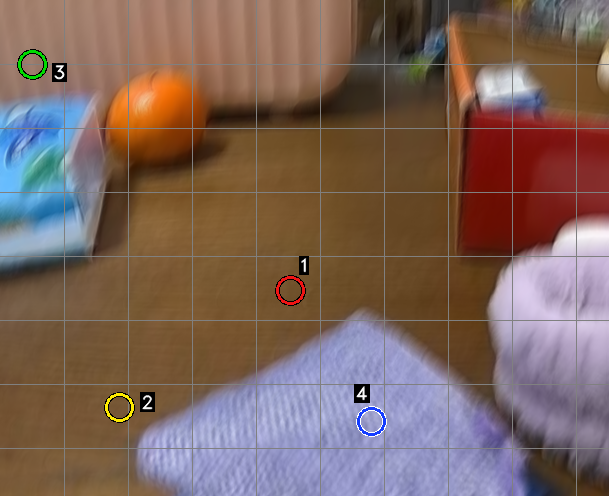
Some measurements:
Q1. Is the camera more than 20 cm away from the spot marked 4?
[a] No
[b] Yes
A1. [a]

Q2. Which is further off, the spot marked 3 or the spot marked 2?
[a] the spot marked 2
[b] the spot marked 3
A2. [b]

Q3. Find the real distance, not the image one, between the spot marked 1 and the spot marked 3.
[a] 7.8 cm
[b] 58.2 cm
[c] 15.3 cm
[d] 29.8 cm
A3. [d]

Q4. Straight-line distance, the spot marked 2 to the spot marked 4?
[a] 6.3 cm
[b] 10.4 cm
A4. [b]

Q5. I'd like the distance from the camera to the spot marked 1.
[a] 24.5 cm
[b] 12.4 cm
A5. [a]

